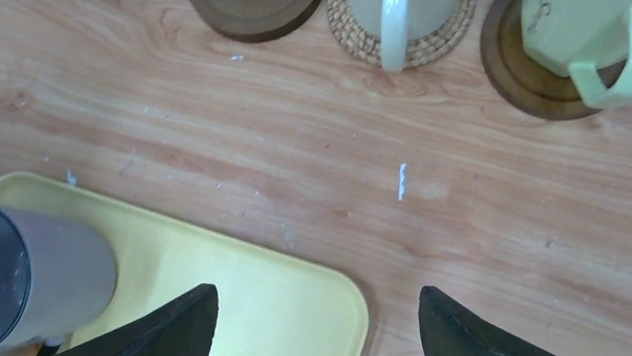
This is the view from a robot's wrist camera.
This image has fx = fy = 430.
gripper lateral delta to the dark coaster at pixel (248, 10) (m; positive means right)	-0.06
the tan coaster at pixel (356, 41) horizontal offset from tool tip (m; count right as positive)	+0.02
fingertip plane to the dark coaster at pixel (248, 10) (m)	0.25
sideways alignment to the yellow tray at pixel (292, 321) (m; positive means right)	-0.02
